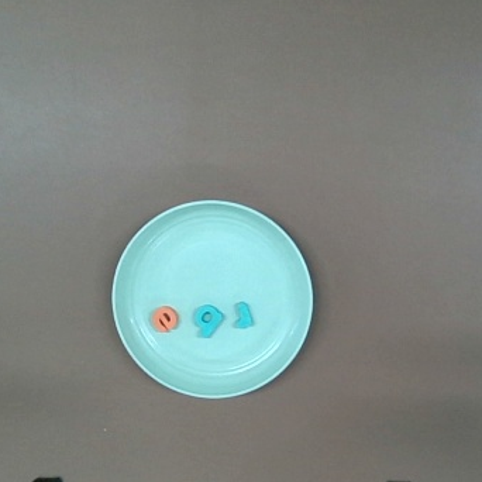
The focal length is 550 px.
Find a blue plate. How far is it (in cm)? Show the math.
Location: (216, 264)
Edges: (141, 228), (283, 370)
Size in pixels = sqrt((283 - 141)**2 + (370 - 228)**2) = 201 px
Real size ~ 19.9 cm
Depth = focal length * real size / size in pixels = 550 * 19.9 / 201 = 54.5 cm
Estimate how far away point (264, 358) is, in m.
0.565
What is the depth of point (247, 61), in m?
0.528
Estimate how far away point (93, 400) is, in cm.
58.6
